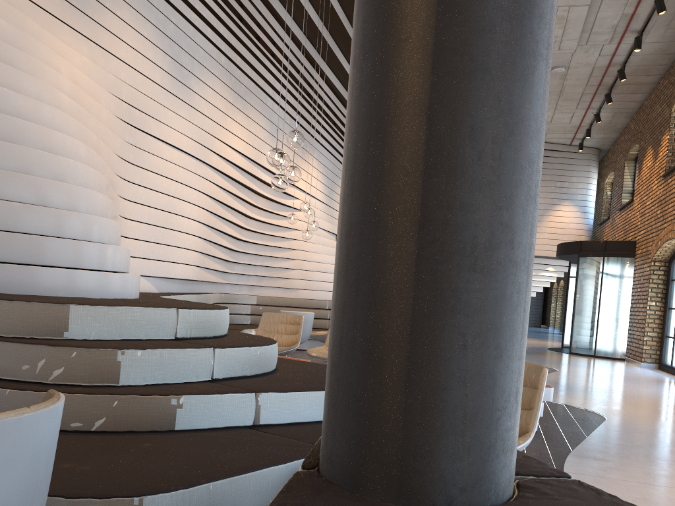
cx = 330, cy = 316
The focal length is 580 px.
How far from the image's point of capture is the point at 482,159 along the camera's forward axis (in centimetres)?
94

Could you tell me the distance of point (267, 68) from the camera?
871 cm

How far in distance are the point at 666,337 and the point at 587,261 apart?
2910mm

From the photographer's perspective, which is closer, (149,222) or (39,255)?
(39,255)

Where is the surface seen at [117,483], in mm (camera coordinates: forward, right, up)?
(1907, -699, -550)

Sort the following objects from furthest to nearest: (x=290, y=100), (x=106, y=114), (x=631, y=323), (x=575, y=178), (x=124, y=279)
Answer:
(x=575, y=178) > (x=631, y=323) > (x=290, y=100) > (x=106, y=114) > (x=124, y=279)

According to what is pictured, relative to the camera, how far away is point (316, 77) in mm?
10947

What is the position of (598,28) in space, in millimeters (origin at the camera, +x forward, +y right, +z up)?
(10419, 4807, 5151)

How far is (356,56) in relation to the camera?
3.46ft

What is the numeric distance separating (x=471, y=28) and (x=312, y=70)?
34.8 ft

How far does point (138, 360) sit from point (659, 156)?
1262 centimetres

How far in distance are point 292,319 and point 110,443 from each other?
4723mm

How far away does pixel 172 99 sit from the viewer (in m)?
6.27

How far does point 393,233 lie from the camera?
0.97 meters

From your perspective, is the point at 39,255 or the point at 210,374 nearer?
the point at 210,374

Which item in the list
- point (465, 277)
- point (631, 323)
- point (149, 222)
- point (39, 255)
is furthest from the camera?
point (631, 323)

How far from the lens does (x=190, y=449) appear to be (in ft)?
7.77

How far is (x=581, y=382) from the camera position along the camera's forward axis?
28.5ft

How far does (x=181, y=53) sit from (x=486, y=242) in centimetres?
635

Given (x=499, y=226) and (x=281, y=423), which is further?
(x=281, y=423)

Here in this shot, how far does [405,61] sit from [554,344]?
1795 centimetres

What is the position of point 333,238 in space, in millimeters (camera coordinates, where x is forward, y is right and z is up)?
(12676, 68, 1695)

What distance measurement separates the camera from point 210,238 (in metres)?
7.74
